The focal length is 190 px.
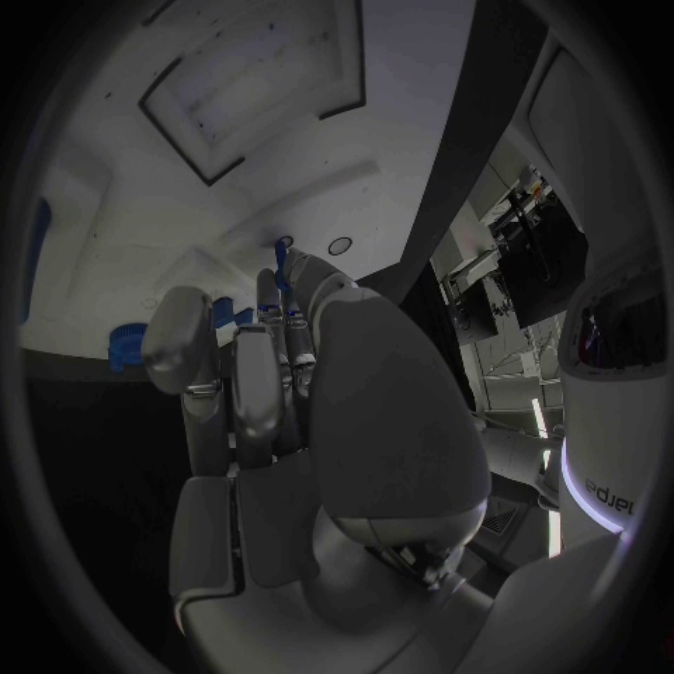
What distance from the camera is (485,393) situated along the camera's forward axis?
331.7 centimetres

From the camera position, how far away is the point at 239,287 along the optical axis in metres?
0.150

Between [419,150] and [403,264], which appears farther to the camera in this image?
[403,264]

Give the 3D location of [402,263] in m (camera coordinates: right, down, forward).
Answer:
(0.105, -0.088, 0.266)

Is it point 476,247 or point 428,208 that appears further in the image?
point 476,247

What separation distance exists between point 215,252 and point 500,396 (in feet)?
15.163

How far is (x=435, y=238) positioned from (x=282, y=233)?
21.3 cm

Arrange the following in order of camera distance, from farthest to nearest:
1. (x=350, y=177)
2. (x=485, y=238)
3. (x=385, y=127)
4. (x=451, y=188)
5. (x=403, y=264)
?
(x=485, y=238) → (x=403, y=264) → (x=451, y=188) → (x=350, y=177) → (x=385, y=127)

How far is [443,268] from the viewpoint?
1.333 m

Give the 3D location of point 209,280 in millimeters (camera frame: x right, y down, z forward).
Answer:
(-94, -34, 125)

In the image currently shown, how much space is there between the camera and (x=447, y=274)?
1.319 m

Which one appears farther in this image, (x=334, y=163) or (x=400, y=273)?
(x=400, y=273)

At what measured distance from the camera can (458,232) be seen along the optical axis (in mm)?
1123

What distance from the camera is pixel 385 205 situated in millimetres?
135

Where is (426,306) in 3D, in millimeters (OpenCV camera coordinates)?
(686, -173, 1283)

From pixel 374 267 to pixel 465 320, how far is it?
1559 mm

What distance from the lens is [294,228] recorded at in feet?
0.382

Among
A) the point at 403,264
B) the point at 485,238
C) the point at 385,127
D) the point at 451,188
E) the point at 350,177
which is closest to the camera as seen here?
the point at 385,127

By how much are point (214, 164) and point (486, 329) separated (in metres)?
1.627

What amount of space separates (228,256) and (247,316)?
0.274 ft

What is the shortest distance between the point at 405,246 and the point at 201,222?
21.7 centimetres

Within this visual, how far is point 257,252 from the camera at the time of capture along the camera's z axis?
0.122 meters

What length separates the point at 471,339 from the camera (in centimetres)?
132.1
